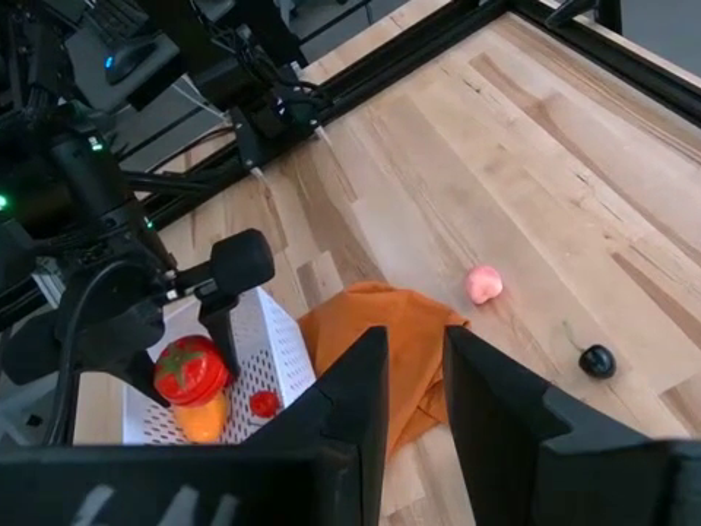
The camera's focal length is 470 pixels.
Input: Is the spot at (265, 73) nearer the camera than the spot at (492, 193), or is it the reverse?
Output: The spot at (492, 193)
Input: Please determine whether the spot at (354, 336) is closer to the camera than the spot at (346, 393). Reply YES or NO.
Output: NO
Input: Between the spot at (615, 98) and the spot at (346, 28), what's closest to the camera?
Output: The spot at (615, 98)
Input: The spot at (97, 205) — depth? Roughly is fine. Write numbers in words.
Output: Twenty-nine centimetres
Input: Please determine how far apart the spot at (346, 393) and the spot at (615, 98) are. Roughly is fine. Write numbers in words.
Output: Fifty-two centimetres
